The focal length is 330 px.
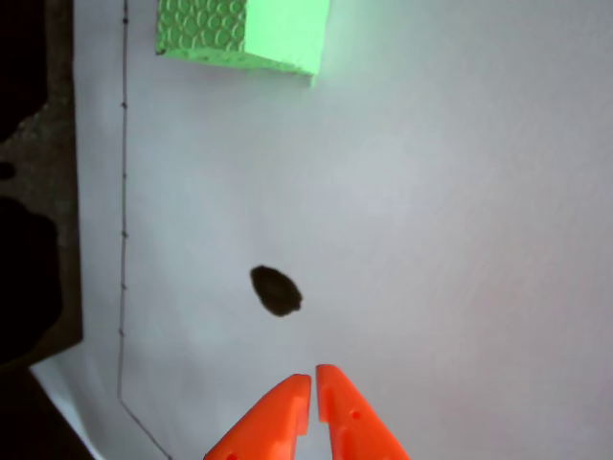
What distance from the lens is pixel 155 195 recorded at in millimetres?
179

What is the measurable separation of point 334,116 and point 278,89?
26 mm

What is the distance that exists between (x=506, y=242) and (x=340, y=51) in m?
0.076

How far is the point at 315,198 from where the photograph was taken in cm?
12.3

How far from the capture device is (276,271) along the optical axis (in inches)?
5.56

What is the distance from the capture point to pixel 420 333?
0.359ft

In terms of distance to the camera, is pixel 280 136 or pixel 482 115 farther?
pixel 280 136

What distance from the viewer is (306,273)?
0.433 feet

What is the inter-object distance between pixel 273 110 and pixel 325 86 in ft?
0.076

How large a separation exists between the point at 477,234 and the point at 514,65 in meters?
0.044

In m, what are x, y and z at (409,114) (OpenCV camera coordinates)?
(0.031, -0.036, 0.099)

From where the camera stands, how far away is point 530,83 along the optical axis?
8.1cm

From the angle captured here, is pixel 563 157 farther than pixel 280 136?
No

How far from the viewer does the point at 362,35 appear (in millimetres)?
102

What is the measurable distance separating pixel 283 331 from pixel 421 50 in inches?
4.52

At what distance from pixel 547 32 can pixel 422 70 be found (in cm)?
2.9

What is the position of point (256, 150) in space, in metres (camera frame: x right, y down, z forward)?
(-0.020, -0.034, 0.134)

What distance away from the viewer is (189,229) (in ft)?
0.554

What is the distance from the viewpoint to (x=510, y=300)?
3.64 inches

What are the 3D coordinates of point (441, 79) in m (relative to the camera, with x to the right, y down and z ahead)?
(0.038, -0.043, 0.092)
